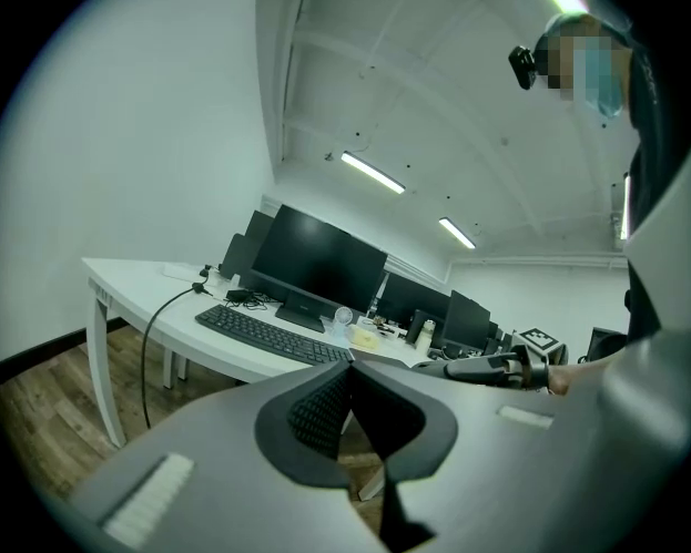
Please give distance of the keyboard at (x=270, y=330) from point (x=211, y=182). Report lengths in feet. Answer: Approximately 6.1 ft.
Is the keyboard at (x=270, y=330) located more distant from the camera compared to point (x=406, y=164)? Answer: No.
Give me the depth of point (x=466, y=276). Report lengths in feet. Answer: Somewhere near 13.6 ft.
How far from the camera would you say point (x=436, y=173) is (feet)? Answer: Somewhere near 8.5 ft.
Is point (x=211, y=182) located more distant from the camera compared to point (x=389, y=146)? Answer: No.
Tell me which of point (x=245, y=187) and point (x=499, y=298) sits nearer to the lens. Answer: Point (x=245, y=187) is closer to the camera.
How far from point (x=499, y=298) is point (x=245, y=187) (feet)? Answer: They're about 18.5 ft apart.
